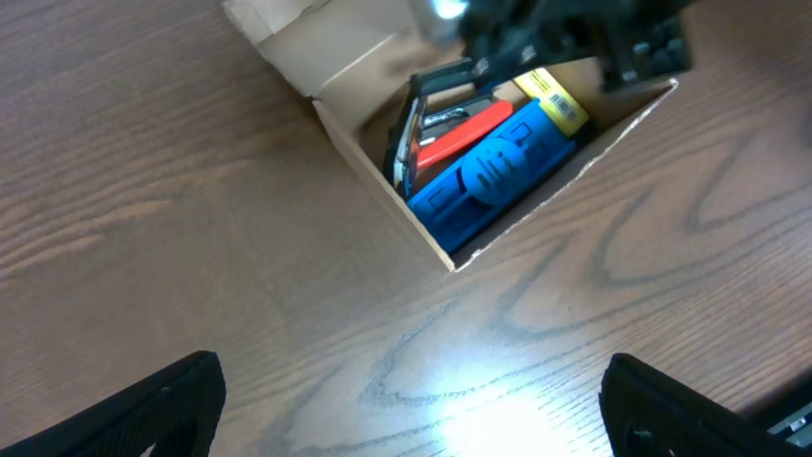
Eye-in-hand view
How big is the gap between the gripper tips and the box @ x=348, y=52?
21.7 centimeters
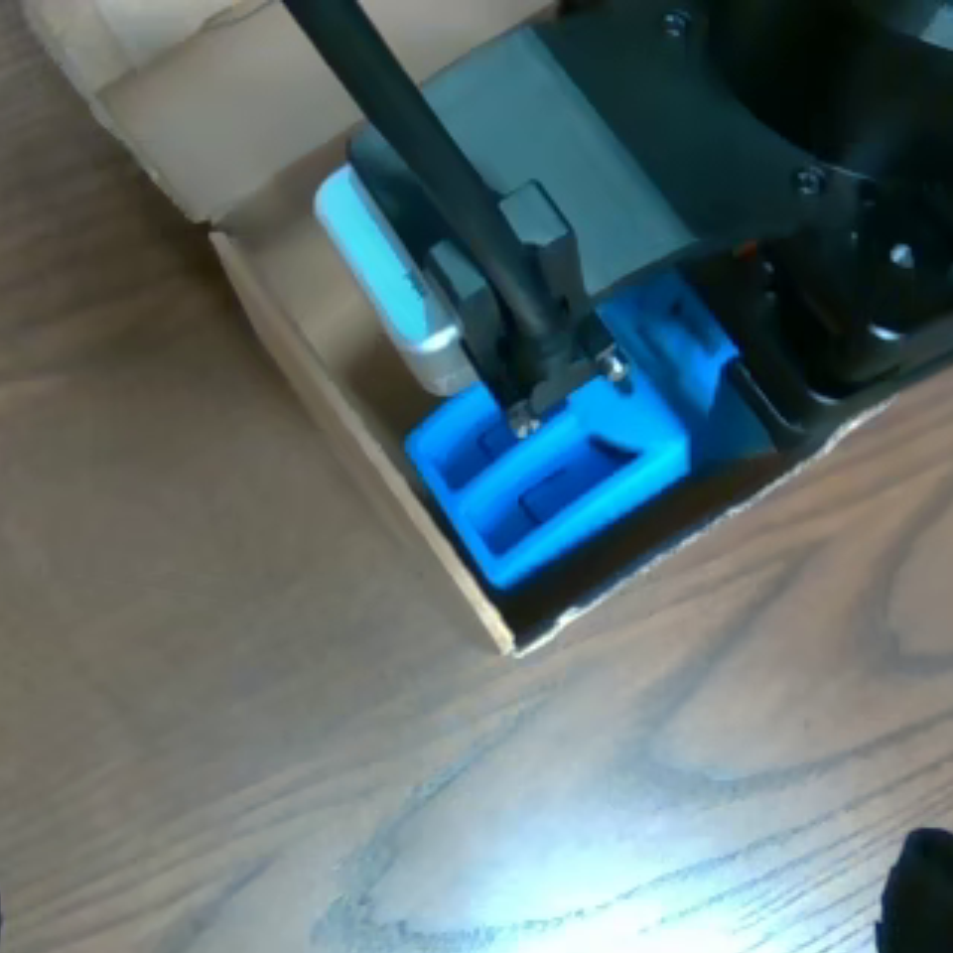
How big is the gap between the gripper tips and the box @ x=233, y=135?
22.3 centimeters
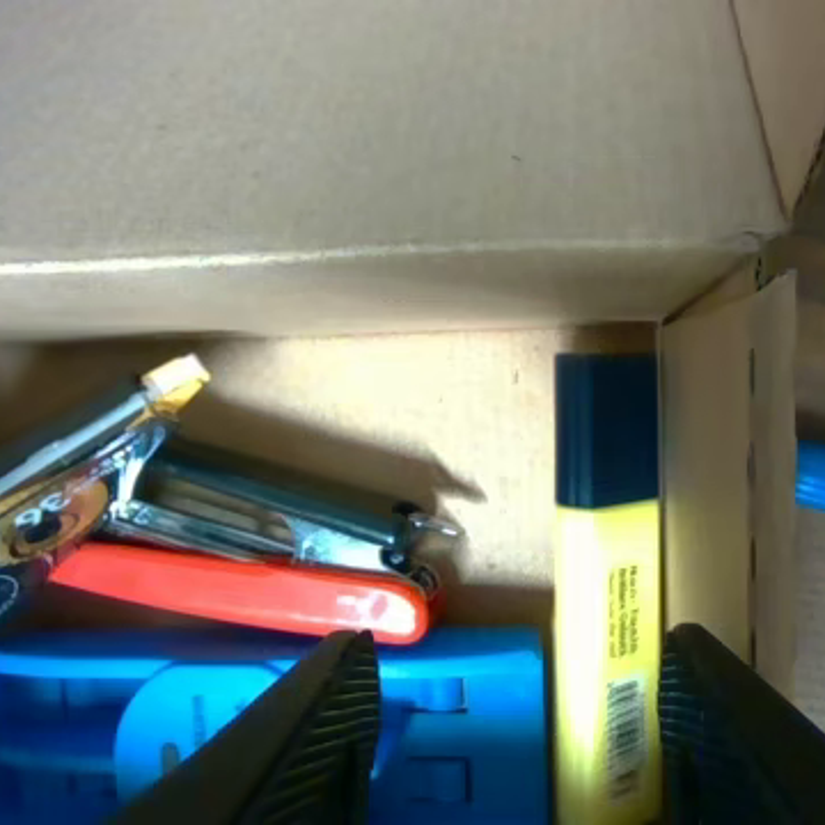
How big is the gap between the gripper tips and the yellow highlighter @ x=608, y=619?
7.5 centimeters
